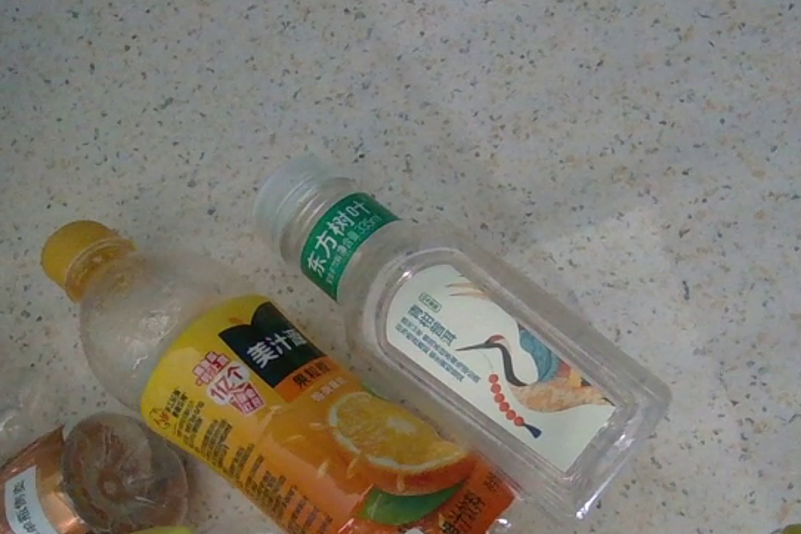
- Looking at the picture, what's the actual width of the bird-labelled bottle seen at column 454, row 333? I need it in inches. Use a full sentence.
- For the bird-labelled bottle seen at column 454, row 333, the width is 2.2 in.
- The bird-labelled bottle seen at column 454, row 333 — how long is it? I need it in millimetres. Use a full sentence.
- The object referred to as the bird-labelled bottle seen at column 454, row 333 is roughly 159 mm long.
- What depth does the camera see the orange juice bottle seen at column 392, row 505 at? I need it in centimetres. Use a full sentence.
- From where the picture was taken, the orange juice bottle seen at column 392, row 505 is about 17.7 cm away.
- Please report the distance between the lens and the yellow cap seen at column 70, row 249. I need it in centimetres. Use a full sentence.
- The distance between the lens and the yellow cap seen at column 70, row 249 is 21.9 cm.
